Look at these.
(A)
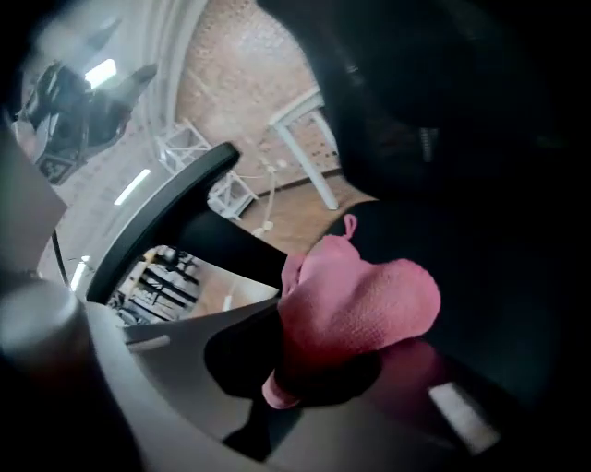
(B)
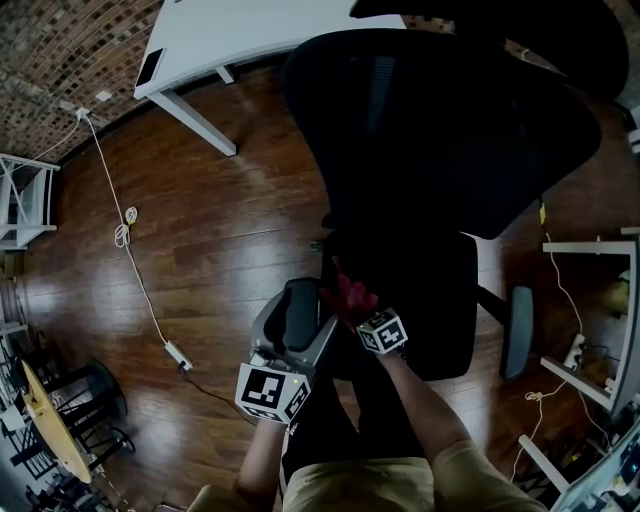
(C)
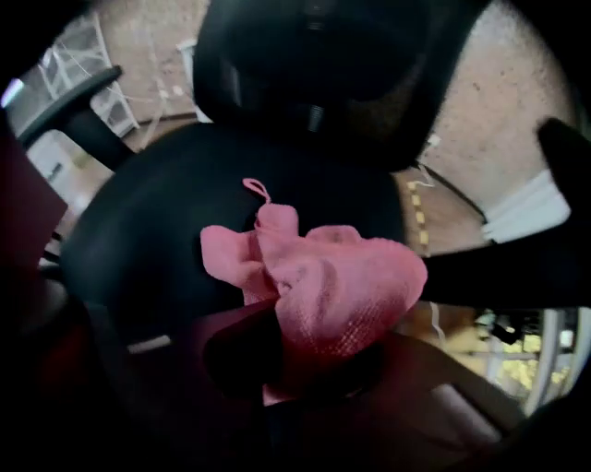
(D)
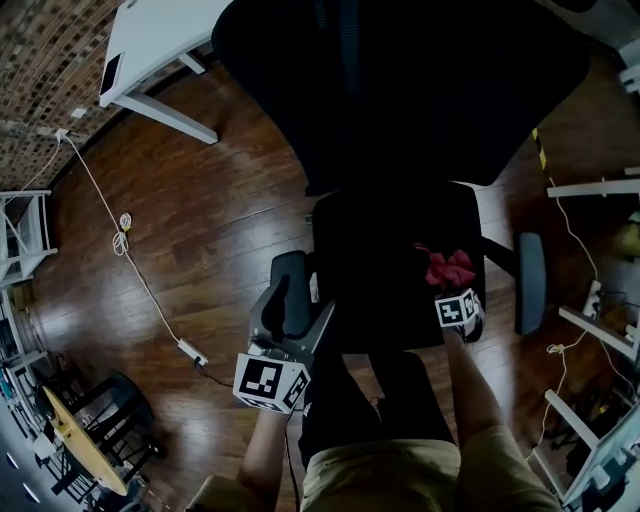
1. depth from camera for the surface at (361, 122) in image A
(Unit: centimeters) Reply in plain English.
The scene depth at the surface at (361, 122) in image A is 14.2 centimetres.
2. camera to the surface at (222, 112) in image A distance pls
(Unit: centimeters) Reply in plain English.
From where the picture was taken, the surface at (222, 112) in image A is about 133.4 centimetres away.
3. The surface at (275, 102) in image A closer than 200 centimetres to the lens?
yes
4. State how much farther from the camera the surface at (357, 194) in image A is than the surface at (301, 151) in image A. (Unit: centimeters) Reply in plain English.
The distance from the camera to the surface at (357, 194) in image A exceeds that to the surface at (301, 151) in image A by 23.3 centimetres.
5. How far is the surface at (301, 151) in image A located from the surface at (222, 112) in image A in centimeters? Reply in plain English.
In the real scene, the surface at (301, 151) in image A and the surface at (222, 112) in image A are separated by 153.3 centimetres, point to point.
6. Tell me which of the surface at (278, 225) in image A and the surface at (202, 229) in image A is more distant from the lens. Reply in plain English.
Between the surface at (202, 229) in image A and the surface at (278, 225) in image A, the one that lies farther from the camera is the surface at (278, 225) in image A.
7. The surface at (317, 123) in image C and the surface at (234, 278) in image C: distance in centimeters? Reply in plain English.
As the crow flies, the surface at (317, 123) in image C to the surface at (234, 278) in image C is 26.0 centimetres.
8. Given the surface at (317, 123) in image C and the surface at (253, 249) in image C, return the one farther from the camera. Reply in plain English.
Between the surface at (317, 123) in image C and the surface at (253, 249) in image C, the one lying at greater depth is the surface at (317, 123) in image C.
